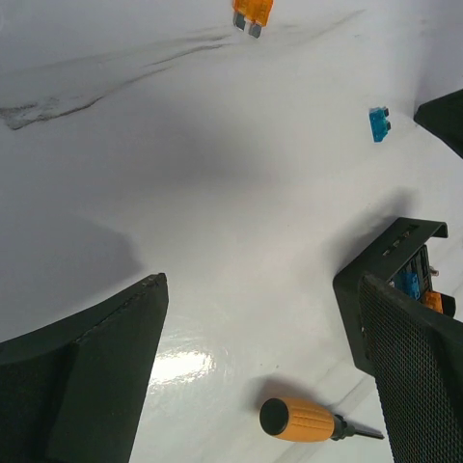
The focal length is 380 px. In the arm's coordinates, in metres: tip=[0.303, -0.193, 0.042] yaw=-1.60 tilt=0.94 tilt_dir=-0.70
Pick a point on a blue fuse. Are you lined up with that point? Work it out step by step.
Blue fuse: at (381, 125)
Spot straight below the gripper: (200, 260)
Offset right in the image ~ 0.134 m
Offset up in the image ~ 0.068 m
Image right, in the arm's axes = (cos(yaw), sin(yaw)) = (cos(-1.60), sin(-1.60)) = (-0.029, -1.000)
Image up, in the arm's axes = (-sin(yaw), cos(yaw)) = (1.000, -0.029)
Move = offset right * image right + offset up * image up = 0.134 * (-0.029, -1.000) + 0.068 * (1.000, -0.029) = (0.064, -0.136) m
Goal = tip + move = (0.303, -0.193) + (0.064, -0.136) = (0.367, -0.329) m
Length of the move = sqrt(0.064**2 + (-0.136)**2) = 0.150 m
Lined up (within 0.02 m)? 0.150 >= 0.02, so no
